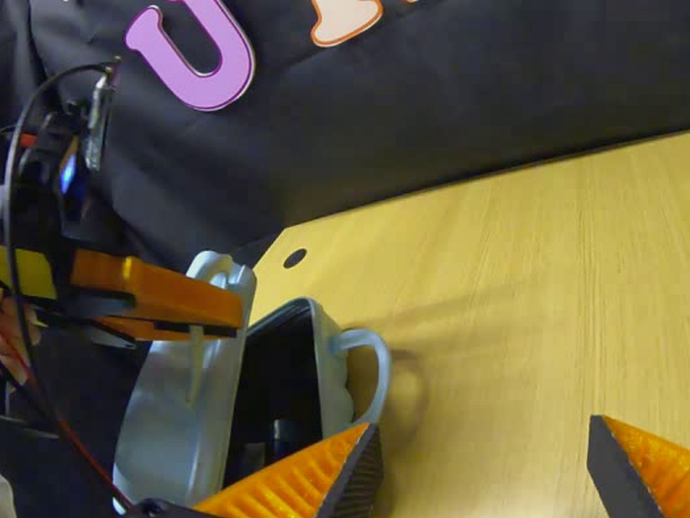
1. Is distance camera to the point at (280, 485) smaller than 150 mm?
yes
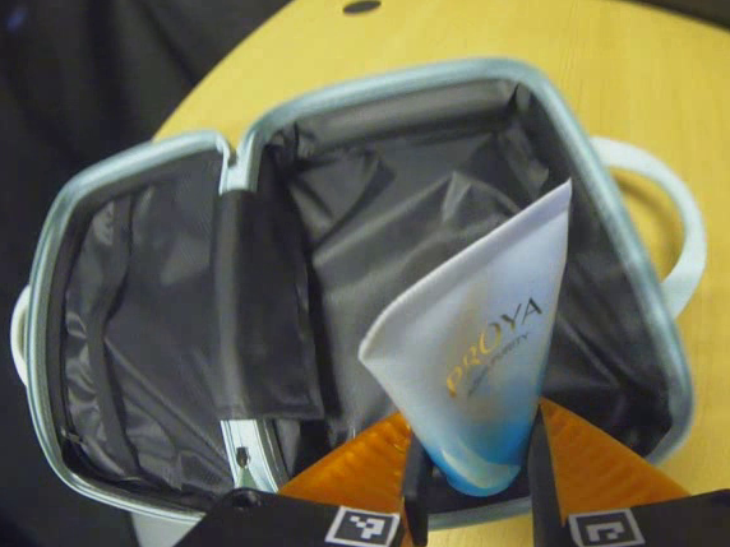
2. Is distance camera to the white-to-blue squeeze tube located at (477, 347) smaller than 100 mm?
yes
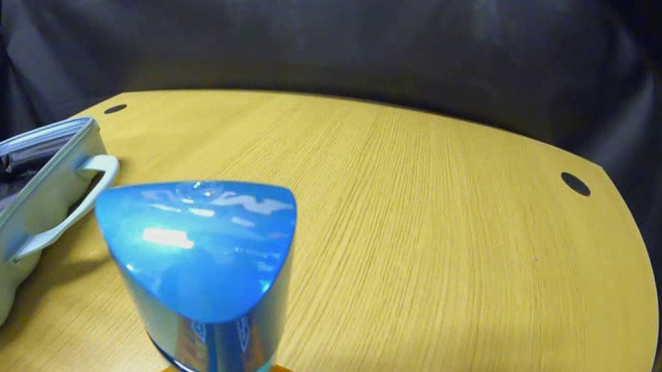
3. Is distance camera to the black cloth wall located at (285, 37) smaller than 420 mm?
no
